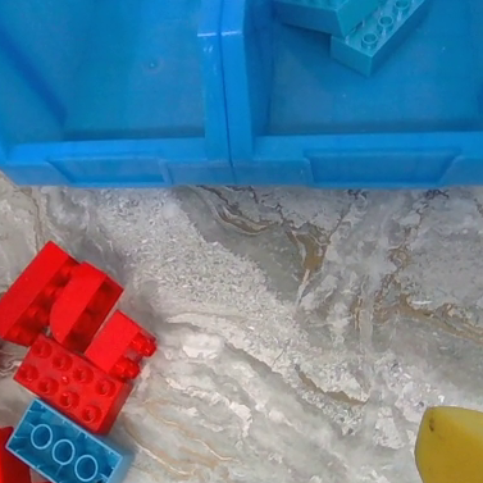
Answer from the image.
To put the red lego seen at (x=67, y=381) where the light blue lego seen at (x=365, y=48) is, should it go right or left in the photo?
Right.
Using the light blue lego seen at (x=365, y=48) as the anchor, which vertical direction in the image is the red lego seen at (x=67, y=381)? Answer up or down.
Down.
would the gripper's fingertips end up short of the red lego seen at (x=67, y=381) after going 4 inches forward?
Yes.
